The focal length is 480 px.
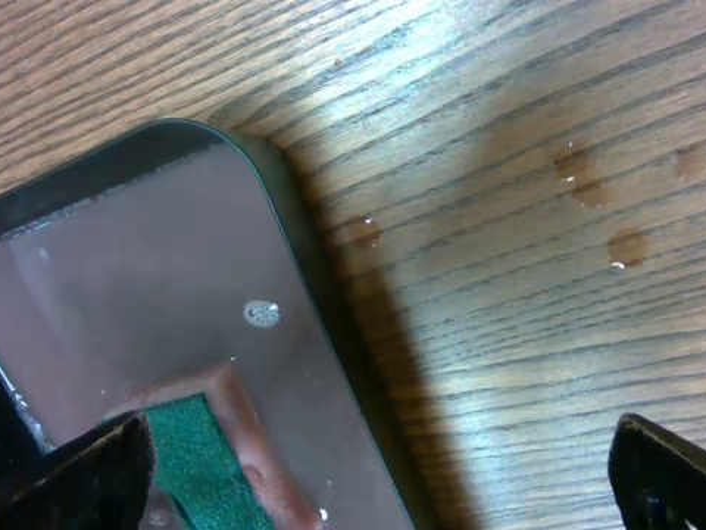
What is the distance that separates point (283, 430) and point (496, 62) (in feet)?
0.540

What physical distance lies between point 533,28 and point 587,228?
0.065m

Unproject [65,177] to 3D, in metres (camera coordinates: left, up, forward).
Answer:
(0.091, 0.028, 0.155)

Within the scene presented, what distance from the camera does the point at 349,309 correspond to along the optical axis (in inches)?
7.17

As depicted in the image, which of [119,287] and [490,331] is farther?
[119,287]

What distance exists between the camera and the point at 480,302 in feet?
0.556

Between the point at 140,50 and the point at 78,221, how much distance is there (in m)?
0.071

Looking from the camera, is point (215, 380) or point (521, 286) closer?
point (521, 286)

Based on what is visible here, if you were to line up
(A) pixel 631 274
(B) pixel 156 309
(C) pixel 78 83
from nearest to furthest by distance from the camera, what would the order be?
(A) pixel 631 274 < (C) pixel 78 83 < (B) pixel 156 309

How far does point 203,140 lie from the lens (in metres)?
0.160

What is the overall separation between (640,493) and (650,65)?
0.118m

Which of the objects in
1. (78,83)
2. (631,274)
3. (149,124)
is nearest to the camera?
(149,124)

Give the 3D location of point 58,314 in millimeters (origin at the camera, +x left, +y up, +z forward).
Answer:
(126, -21, 210)

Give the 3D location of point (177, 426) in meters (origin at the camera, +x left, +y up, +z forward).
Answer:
(0.074, -0.068, 0.207)

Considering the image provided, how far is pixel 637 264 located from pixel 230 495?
0.189 meters

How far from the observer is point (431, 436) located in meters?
0.193

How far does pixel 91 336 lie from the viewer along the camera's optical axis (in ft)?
0.690

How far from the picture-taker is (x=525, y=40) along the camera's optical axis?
0.139 metres

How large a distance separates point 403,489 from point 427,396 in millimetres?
37

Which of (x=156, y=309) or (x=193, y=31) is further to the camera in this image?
(x=156, y=309)

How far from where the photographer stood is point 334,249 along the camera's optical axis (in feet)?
0.576

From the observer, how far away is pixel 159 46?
16.5cm

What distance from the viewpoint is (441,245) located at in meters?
0.166
